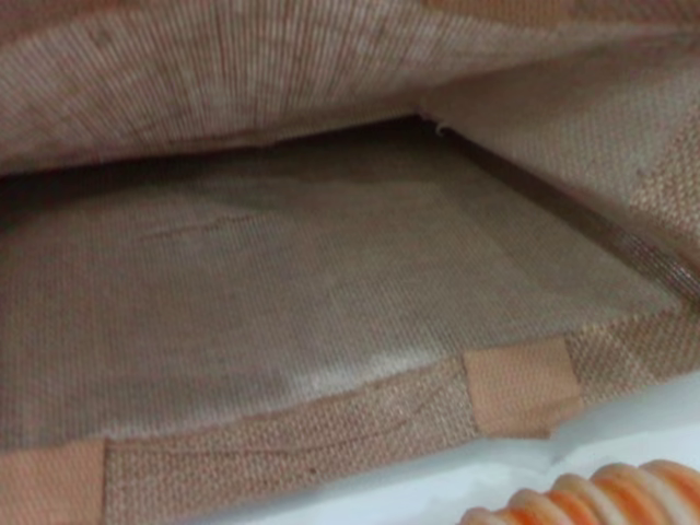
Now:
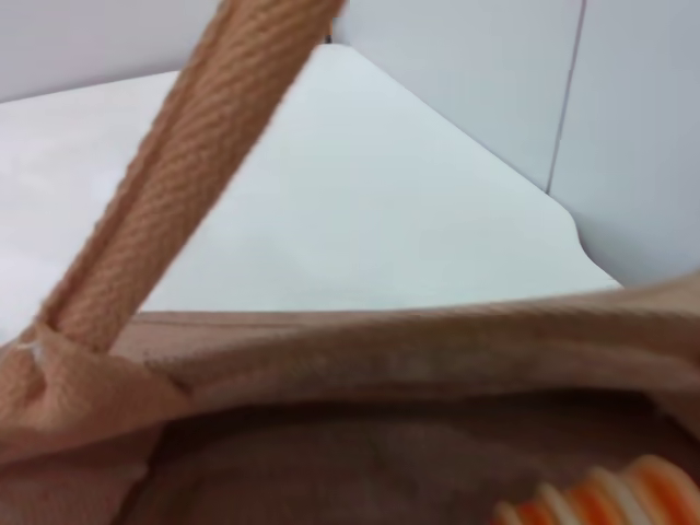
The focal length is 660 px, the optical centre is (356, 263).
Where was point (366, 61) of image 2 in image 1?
out of view
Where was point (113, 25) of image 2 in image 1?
out of view
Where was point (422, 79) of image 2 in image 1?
out of view
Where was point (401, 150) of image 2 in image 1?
out of view
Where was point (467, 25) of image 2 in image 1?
out of view
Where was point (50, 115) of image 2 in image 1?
out of view
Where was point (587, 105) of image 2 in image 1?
out of view
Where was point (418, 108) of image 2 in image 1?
out of view
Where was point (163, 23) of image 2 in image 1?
out of view
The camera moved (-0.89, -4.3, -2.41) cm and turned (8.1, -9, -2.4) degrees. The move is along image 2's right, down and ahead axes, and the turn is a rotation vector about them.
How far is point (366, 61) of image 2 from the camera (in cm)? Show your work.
In image 1: out of view, so can't triangulate
Depth by eye ≈ 70.2 cm
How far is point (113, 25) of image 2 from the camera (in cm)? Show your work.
In image 1: out of view, so can't triangulate
Depth by eye ≈ 65.9 cm
